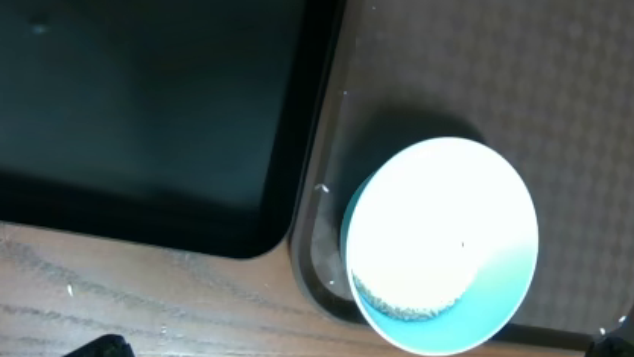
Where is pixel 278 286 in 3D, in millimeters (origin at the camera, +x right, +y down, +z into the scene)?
(-21, 62, 284)

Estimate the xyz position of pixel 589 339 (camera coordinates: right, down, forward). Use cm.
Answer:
(20.4, 12.1, 35.0)

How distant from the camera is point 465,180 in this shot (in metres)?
0.298

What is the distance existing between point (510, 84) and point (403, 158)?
102 millimetres

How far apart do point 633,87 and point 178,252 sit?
34.6 cm

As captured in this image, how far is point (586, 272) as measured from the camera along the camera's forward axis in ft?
1.142

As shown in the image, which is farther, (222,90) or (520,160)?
(520,160)

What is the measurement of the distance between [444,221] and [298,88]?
0.395 feet

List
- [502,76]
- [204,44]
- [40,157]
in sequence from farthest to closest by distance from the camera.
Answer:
[502,76]
[204,44]
[40,157]

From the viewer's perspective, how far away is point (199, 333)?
0.892 feet

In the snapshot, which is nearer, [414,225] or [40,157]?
[40,157]

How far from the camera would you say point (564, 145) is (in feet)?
1.118

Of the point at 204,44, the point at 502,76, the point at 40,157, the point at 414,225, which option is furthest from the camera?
the point at 502,76

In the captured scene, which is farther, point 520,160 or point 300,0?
point 520,160

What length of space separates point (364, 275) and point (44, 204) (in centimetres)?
16.9

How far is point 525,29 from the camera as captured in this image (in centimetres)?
33.0

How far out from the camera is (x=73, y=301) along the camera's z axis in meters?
0.255

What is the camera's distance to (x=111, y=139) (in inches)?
10.20

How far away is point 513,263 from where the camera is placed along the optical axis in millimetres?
289

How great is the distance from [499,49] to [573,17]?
7.2 cm

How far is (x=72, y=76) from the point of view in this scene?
254mm

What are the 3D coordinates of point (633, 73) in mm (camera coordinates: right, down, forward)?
(242, -81, 359)

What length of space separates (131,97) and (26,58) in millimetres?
49
